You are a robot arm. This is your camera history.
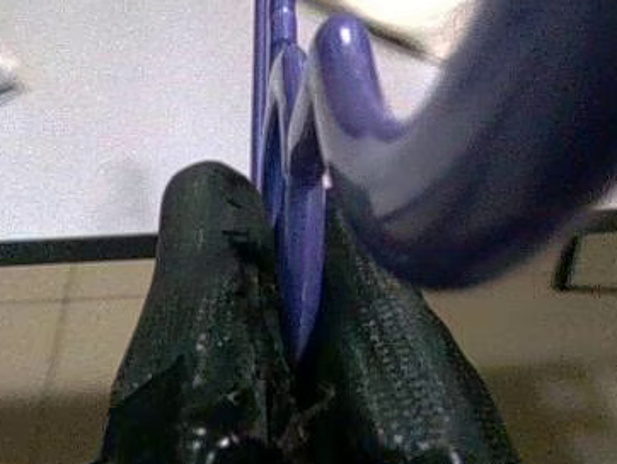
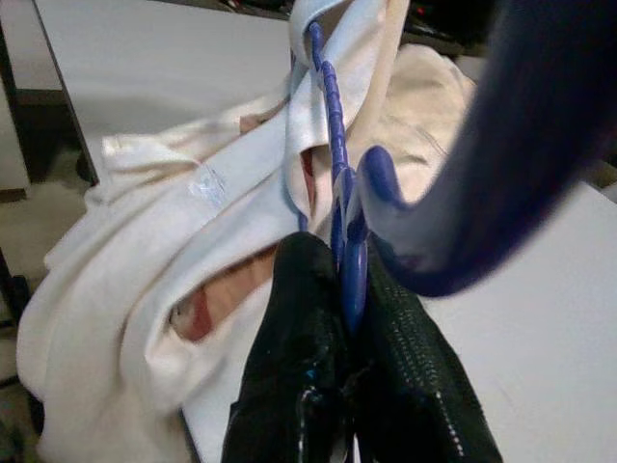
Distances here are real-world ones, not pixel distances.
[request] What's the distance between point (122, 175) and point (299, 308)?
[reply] 23.0 centimeters
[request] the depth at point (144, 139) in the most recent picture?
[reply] 26.4 centimeters
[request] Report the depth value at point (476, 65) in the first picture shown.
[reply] 5.1 centimeters
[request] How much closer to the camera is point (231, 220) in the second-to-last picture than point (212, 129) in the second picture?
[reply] 19.9 centimeters
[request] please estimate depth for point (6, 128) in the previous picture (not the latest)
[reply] 42.8 centimeters
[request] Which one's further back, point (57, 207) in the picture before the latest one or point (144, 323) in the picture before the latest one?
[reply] Point (57, 207) in the picture before the latest one
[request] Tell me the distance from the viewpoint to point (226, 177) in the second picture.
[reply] 23.4 centimeters
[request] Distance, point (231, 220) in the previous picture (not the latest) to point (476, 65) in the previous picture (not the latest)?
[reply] 3.3 centimeters
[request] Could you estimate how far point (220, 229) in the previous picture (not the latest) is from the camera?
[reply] 7.2 centimeters
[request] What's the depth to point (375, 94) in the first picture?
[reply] 6.2 centimeters
